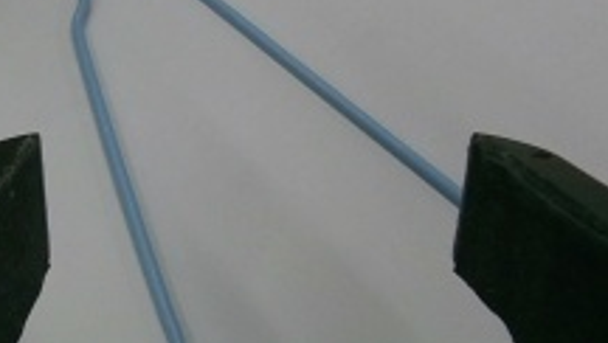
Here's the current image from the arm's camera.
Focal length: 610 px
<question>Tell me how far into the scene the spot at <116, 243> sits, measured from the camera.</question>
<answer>The spot at <116, 243> lies at roughly 7 inches from the camera.</answer>
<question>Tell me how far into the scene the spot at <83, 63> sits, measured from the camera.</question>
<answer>The spot at <83, 63> lies at roughly 8 inches from the camera.</answer>
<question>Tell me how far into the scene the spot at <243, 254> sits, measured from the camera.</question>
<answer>The spot at <243, 254> lies at roughly 7 inches from the camera.</answer>
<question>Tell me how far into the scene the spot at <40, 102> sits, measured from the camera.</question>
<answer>The spot at <40, 102> lies at roughly 8 inches from the camera.</answer>
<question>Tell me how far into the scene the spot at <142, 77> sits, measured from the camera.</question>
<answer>The spot at <142, 77> lies at roughly 8 inches from the camera.</answer>
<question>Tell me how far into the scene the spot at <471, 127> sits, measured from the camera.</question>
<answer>The spot at <471, 127> lies at roughly 9 inches from the camera.</answer>
